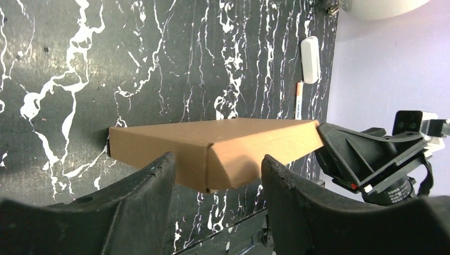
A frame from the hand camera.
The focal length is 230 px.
How far away is the plain brown thin-cardboard paper box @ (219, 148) from the hand's fingertips?
1.6 cm

